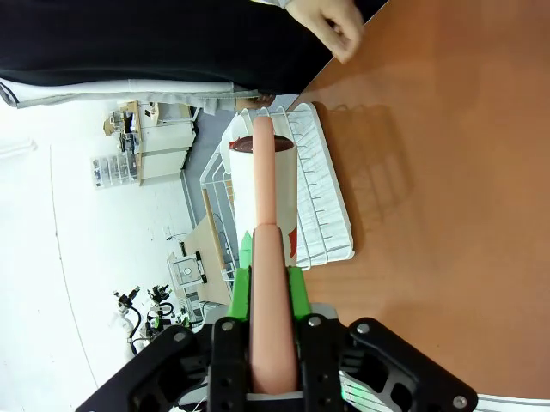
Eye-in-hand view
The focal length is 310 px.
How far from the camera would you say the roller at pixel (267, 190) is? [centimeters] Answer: 16.2
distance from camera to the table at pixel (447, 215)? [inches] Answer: 14.5
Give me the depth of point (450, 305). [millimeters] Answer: 379
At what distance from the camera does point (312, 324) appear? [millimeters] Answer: 106
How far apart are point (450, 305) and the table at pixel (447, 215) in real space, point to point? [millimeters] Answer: 130
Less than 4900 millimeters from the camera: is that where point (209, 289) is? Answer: Yep.
